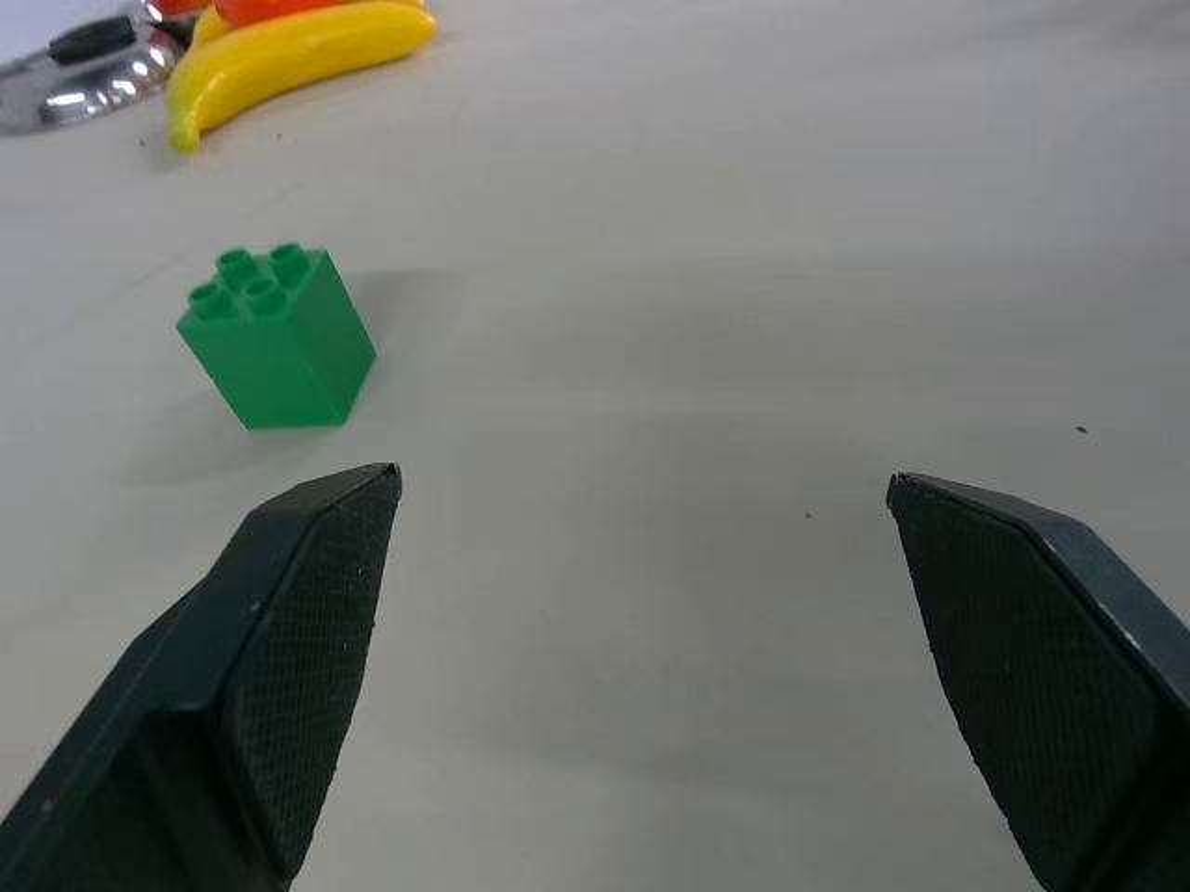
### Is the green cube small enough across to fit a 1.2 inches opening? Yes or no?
no

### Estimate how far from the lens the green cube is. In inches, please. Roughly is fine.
Measured from the camera, the green cube is 7 inches away.

